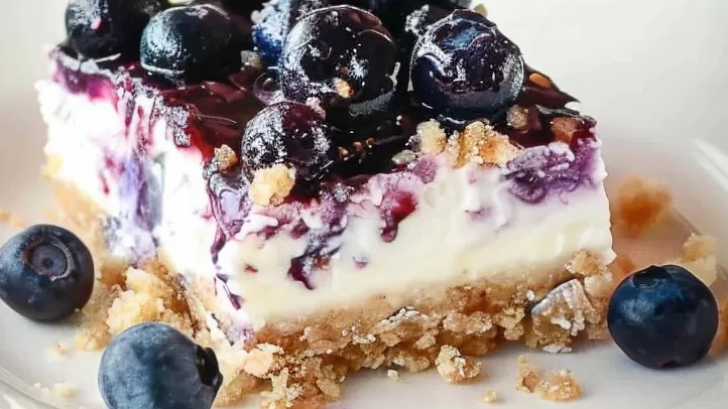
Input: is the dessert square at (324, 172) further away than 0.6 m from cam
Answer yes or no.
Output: No.
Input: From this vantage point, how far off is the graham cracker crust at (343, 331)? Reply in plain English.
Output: The graham cracker crust at (343, 331) sits about 0.334 m away.
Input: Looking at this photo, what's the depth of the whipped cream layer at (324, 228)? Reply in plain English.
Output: 0.329 m, roughly.
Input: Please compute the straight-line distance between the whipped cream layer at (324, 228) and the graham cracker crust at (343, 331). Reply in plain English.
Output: approx 0.014 m
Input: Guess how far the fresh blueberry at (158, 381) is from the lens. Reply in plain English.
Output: Approximately 0.304 m.
